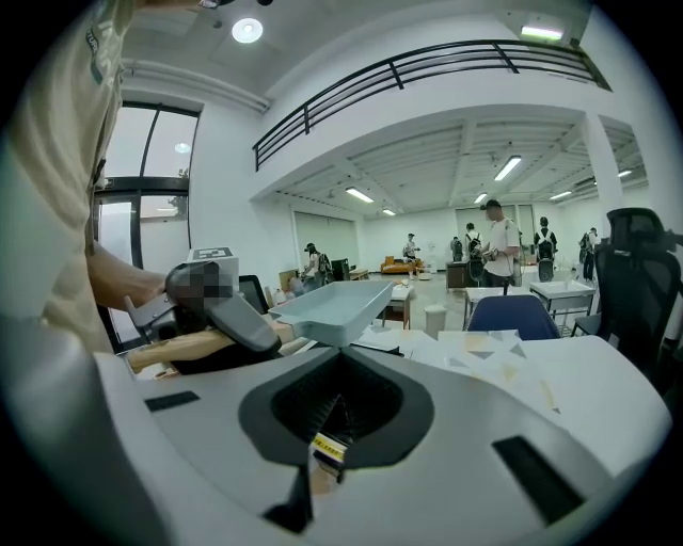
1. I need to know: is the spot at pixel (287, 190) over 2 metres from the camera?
yes
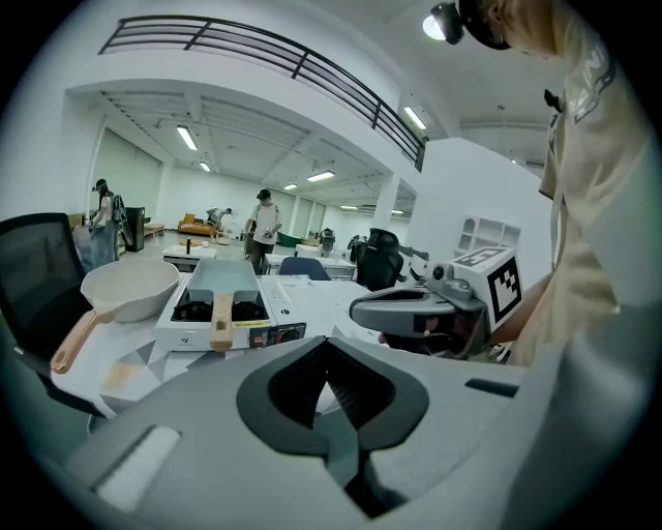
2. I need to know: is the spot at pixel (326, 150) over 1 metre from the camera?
yes
